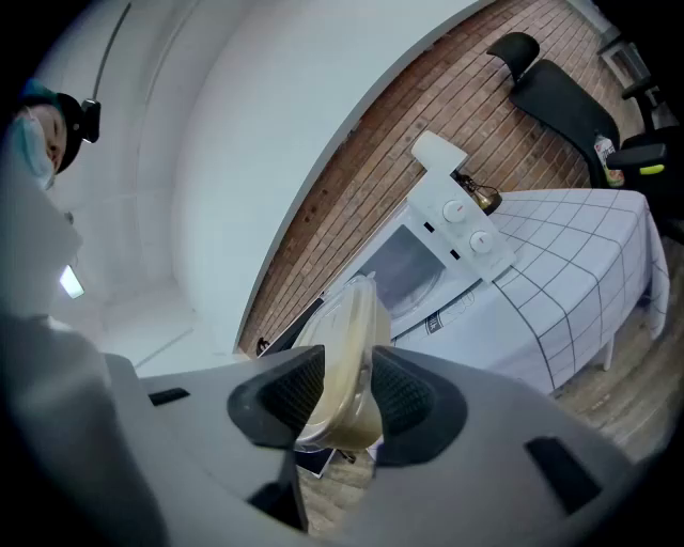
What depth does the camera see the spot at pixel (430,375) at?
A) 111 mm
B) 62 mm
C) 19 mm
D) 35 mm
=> B
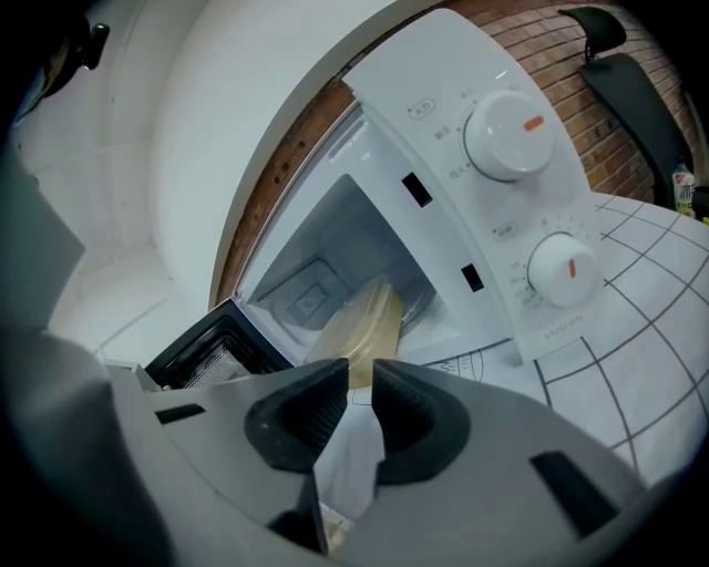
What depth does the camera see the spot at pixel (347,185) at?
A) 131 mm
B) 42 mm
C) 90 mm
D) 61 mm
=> A
